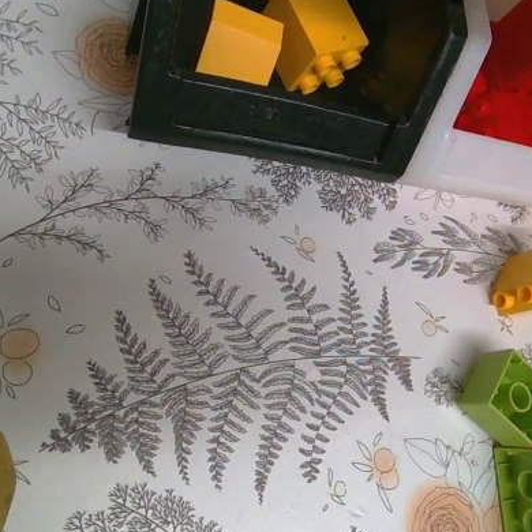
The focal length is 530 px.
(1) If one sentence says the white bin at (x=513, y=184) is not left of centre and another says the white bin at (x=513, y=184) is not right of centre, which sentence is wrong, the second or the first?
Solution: The second.
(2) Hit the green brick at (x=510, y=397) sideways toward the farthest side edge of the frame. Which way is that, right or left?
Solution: Left.
